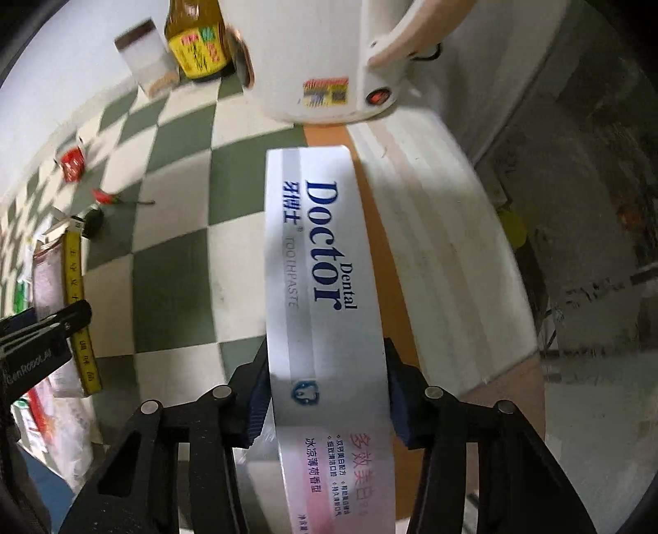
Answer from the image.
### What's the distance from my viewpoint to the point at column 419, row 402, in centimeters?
7

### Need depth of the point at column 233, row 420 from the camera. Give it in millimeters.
66

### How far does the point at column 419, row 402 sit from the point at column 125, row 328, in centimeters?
18

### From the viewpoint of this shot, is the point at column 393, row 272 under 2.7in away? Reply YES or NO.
NO

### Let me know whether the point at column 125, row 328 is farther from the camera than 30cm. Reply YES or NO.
NO

